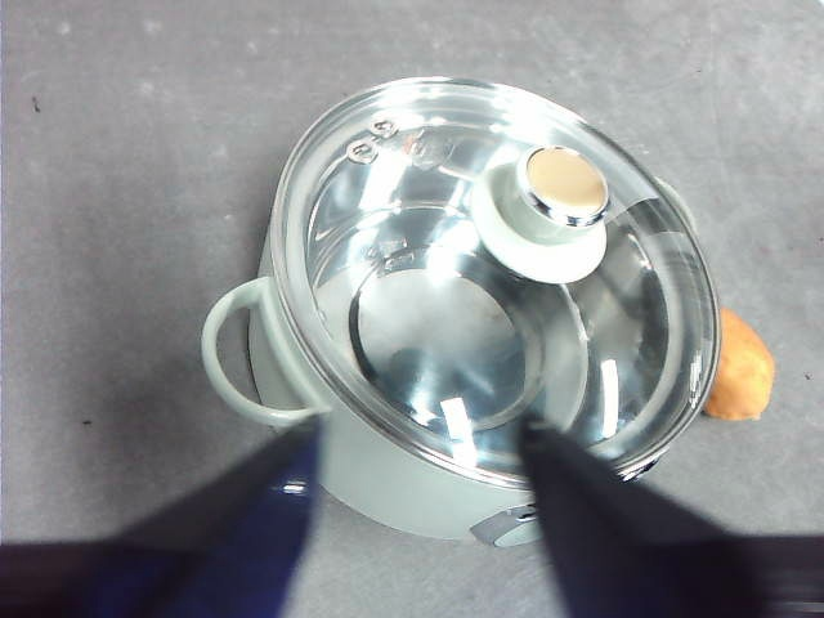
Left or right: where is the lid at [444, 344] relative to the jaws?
right
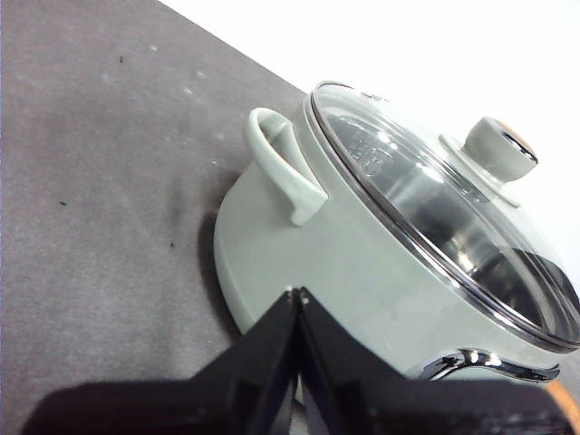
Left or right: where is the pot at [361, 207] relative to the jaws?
right
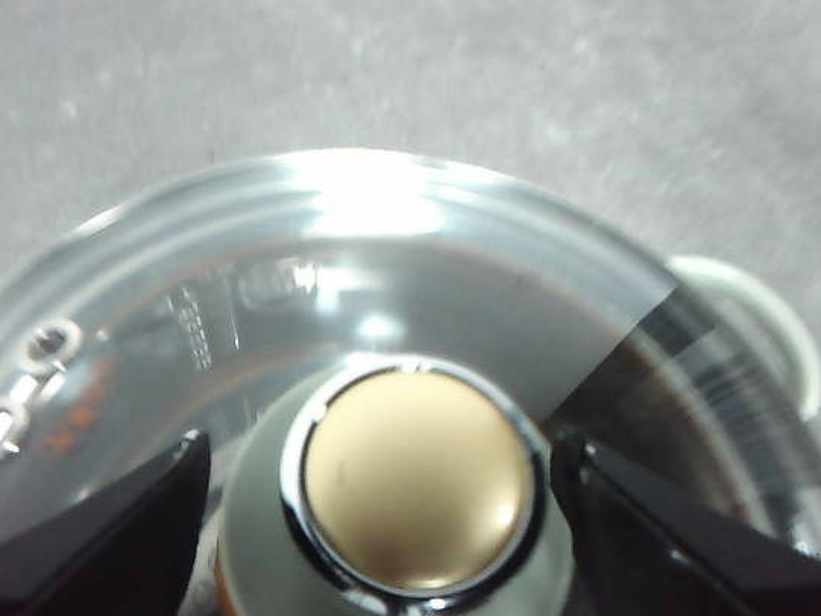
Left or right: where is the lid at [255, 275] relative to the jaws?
left
